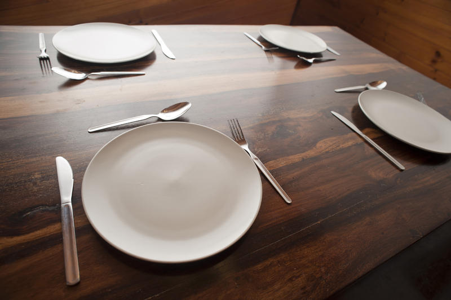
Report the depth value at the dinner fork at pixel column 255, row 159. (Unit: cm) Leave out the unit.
52.0
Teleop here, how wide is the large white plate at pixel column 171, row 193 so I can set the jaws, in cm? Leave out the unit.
25.6
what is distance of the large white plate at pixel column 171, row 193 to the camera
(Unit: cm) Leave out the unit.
42.6
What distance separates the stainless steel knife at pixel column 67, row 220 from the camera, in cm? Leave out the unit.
38.7
